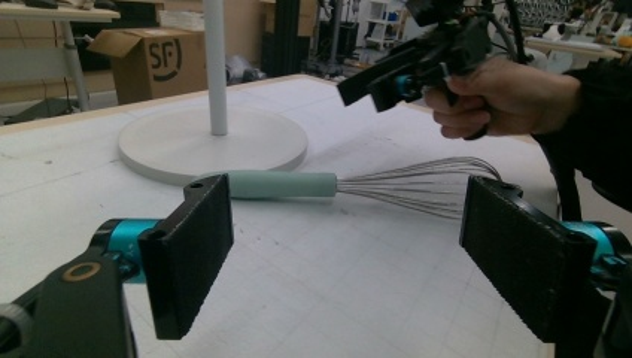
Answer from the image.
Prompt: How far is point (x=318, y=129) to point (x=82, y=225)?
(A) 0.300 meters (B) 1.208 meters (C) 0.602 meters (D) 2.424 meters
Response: A

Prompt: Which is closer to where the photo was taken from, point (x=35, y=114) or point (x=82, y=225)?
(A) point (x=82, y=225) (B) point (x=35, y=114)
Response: A

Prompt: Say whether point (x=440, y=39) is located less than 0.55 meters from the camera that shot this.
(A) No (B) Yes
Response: B

